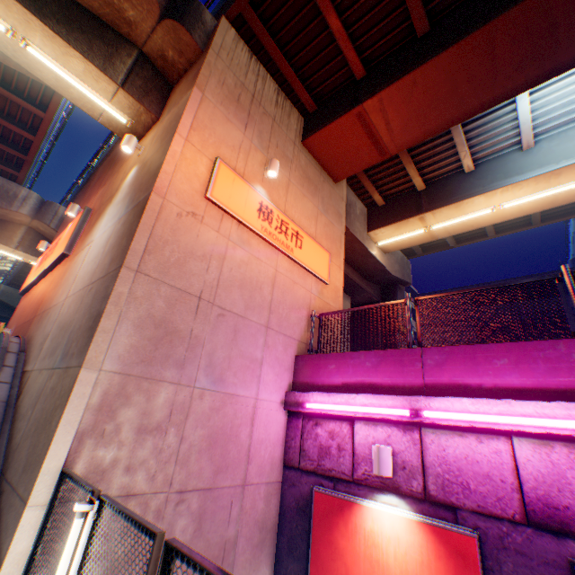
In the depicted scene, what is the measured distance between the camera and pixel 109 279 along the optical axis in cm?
459

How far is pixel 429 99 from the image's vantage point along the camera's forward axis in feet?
25.3

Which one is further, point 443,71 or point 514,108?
point 514,108

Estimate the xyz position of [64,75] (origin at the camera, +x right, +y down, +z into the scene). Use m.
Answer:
(-5.16, -4.89, 6.64)

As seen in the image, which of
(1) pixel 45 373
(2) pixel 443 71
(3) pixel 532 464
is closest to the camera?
(3) pixel 532 464

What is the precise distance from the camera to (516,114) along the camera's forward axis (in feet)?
29.6

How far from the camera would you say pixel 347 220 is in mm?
11844

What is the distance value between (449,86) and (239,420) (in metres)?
9.42

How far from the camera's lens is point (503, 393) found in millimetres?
4238

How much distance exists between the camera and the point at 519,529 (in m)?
3.61

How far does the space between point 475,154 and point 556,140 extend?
2.24 metres

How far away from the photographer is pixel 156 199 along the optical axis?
503 centimetres

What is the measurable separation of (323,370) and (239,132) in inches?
238

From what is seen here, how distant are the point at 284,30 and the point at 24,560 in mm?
11624

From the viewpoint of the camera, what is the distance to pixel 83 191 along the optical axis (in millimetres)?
14242

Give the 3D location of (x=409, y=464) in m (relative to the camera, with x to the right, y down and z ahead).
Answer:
(1.95, 2.83, 4.61)

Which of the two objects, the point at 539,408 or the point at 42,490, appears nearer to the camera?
the point at 42,490

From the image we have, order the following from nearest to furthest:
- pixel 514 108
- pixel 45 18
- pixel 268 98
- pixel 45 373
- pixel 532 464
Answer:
pixel 532 464 → pixel 45 373 → pixel 45 18 → pixel 268 98 → pixel 514 108

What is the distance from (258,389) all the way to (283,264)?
311 cm

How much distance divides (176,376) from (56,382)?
1677 mm

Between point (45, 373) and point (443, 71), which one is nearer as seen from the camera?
point (45, 373)

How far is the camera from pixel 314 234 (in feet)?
29.1

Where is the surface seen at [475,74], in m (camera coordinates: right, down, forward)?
(4.64, -5.26, 7.08)
